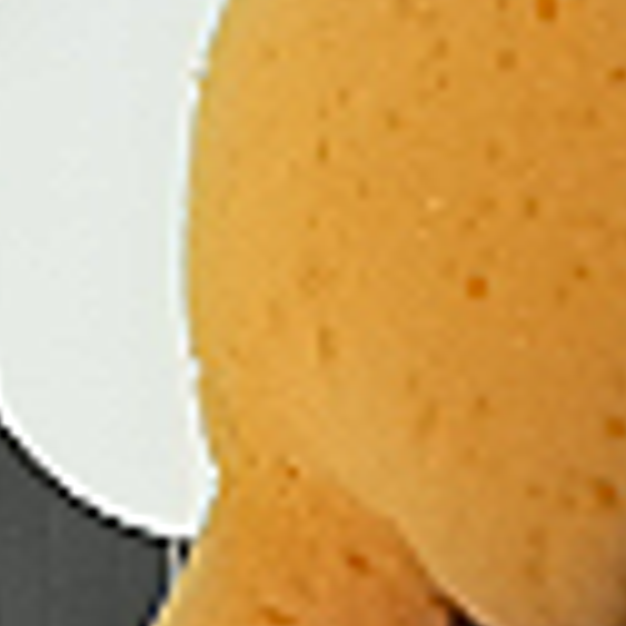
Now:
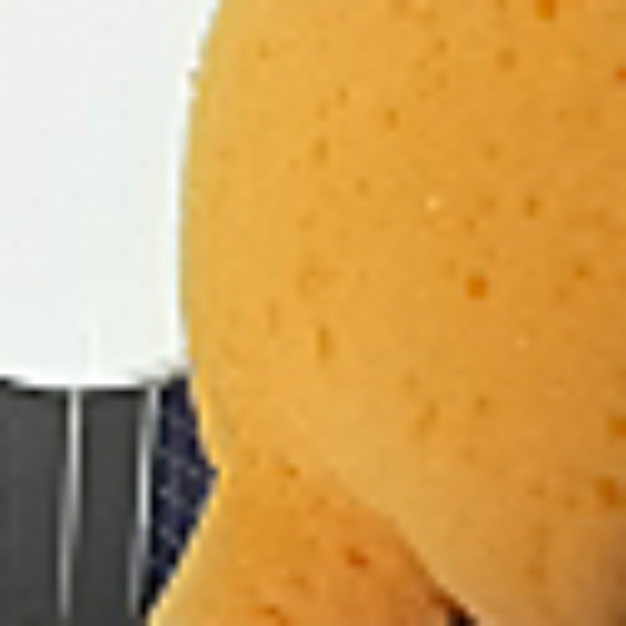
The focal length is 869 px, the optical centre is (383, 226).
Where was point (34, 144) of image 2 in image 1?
[172, 325]
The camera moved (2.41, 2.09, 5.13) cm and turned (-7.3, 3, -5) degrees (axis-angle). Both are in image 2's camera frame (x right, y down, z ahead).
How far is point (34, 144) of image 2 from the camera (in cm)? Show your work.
Same point in image 1: (172, 325)
Lens distortion: small
Without the rotation = (172, 325) rotated by (7.3, -3, 5) degrees = (121, 194)
Shift in x = 121 − 34 = 87 px
Pixels from centre = 121 − 383 = -262 px
Depth = (focal length × move right − pixels from centre × move ahead) ÷ shift = (869 × 2.41 − (-262) × 5.13) ÷ 87 = (2094.29 − (-1344.06)) ÷ 87 = 3438.35 ÷ 87 = 39.5 cm
